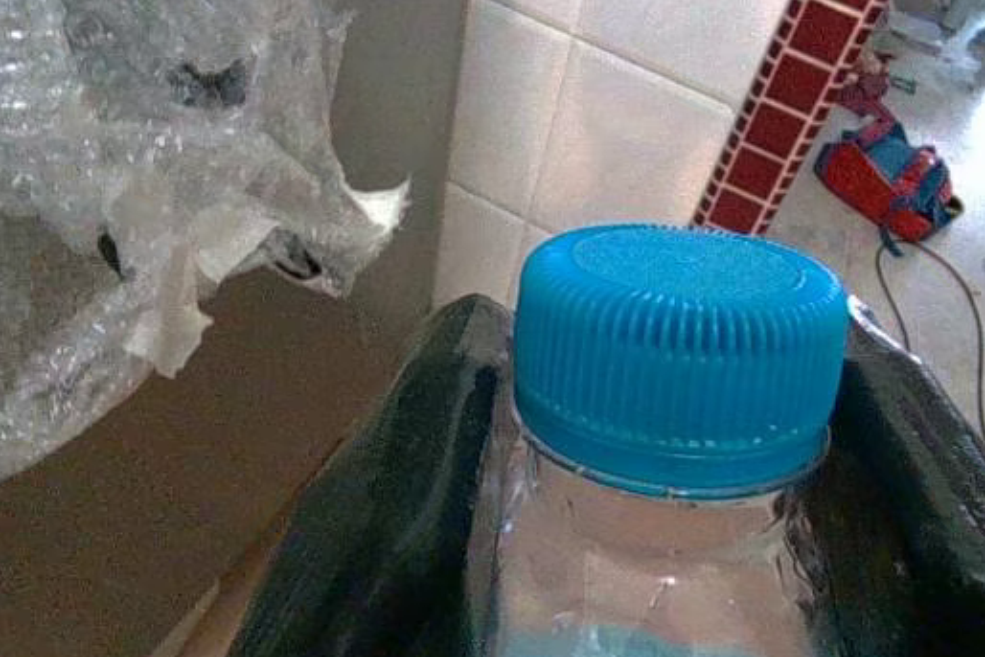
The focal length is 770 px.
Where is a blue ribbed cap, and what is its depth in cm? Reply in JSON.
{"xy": [679, 353], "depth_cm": 6.1}
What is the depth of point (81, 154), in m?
0.268
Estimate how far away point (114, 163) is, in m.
0.278
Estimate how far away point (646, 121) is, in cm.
74.3
